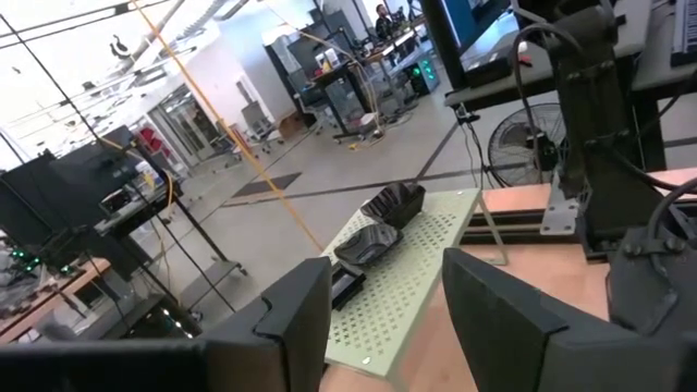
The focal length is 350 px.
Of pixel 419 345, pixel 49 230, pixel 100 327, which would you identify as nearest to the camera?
pixel 419 345

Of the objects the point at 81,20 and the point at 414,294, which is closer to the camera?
the point at 414,294

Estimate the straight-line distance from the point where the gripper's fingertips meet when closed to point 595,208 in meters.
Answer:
0.309

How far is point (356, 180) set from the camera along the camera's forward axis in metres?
3.559

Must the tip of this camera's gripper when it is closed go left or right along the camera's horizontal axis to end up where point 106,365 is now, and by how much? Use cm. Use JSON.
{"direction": "left", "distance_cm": 3.5}

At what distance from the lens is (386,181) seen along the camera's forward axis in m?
3.209

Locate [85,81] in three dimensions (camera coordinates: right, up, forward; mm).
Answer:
(-3650, 1631, 4792)

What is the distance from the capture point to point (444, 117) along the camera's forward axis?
3.834 m

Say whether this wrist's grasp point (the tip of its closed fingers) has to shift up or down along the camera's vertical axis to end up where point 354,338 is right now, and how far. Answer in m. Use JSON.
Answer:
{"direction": "down", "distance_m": 0.138}

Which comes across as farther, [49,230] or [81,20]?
[81,20]

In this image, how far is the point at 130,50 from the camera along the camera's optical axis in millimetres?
5032

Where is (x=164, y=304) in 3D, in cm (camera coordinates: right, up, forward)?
(-117.4, -65.9, 220.9)

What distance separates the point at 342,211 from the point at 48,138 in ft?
12.971

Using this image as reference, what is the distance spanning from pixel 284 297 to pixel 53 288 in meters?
2.834

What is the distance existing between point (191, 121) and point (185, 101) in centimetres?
30.5

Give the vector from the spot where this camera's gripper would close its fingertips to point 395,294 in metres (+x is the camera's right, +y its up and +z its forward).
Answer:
(0.044, -0.096, 0.318)

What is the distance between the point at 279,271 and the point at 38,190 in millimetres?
1724

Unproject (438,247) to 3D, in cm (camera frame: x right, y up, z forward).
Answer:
(11.4, -6.3, 46.3)

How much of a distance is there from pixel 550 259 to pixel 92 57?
6.079 metres

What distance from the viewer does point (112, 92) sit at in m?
4.995

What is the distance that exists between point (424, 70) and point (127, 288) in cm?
414.4

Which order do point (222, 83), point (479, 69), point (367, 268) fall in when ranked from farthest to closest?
point (222, 83) → point (479, 69) → point (367, 268)

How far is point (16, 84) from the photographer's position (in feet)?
13.307

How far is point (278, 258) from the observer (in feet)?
9.629

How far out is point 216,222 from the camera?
14.856ft

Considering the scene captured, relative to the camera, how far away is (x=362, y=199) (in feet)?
10.298

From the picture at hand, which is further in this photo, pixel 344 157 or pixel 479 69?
pixel 344 157
